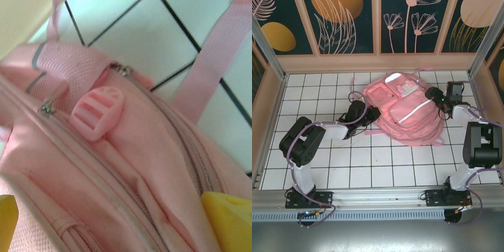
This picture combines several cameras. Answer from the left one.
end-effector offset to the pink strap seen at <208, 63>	Right 8.7 cm / up 4.4 cm / forward 11.4 cm
